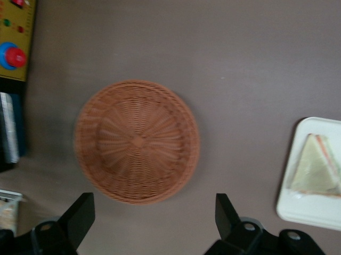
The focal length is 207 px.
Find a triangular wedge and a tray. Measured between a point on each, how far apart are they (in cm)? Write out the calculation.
Triangular wedge: at (315, 167), depth ≈ 50.1 cm
Tray: at (304, 210), depth ≈ 51.6 cm
Gap in the image plane ≈ 11.3 cm
Depth gap = 51.6 − 50.1 = 1.5 cm
Straight-line distance = √(gap in the image plane² + depth gap²) = √(11.3² + 1.5²) = 11.4 cm
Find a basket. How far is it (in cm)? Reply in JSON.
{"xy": [138, 142], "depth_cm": 51.6}
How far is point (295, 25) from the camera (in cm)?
47.0
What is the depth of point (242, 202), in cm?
53.0
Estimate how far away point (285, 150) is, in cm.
50.5
